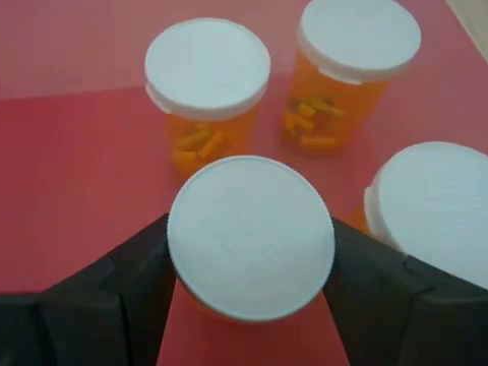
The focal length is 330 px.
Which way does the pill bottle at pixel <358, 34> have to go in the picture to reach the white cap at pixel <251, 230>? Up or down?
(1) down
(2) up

(1)

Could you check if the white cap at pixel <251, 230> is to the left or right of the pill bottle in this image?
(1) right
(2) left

(2)

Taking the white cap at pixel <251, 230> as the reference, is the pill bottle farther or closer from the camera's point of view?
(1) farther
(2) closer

(1)

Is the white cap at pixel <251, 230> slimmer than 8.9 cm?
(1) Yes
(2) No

(1)

